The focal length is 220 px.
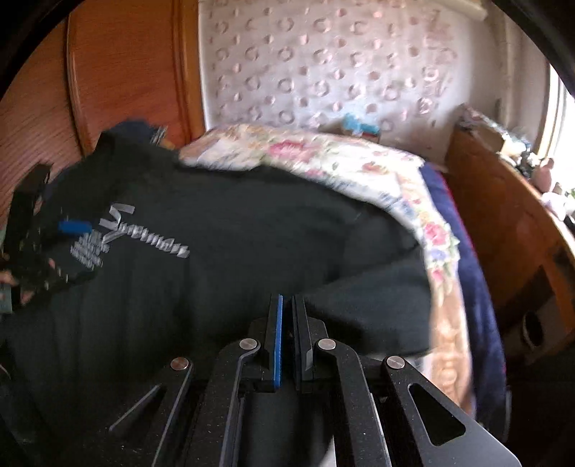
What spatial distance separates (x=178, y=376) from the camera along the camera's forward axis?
6.2 cm

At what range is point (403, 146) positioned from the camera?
1.77 meters

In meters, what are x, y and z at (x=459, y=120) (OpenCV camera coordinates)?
(1.537, -1.156, 1.386)

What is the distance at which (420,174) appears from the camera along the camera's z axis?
3.571 ft

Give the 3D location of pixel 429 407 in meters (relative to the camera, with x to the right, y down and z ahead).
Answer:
(0.044, 0.047, 0.049)

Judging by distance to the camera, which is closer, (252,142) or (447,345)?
(447,345)

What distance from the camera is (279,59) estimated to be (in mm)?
1526

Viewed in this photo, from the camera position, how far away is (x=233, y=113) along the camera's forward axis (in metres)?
2.00

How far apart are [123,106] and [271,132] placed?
90.5 centimetres

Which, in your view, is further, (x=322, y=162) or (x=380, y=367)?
(x=322, y=162)

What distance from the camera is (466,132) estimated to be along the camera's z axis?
4.222ft

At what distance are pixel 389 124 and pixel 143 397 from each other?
2.22 meters

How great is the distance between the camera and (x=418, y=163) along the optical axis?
3.933 ft

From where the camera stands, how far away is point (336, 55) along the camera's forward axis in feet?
4.56

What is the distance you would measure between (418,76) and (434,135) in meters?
0.56

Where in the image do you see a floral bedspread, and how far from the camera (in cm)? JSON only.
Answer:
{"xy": [359, 161], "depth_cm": 110.5}

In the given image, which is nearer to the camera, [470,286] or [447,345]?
[447,345]

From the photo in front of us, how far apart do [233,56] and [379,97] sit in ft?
4.50

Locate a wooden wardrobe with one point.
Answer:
(107, 71)
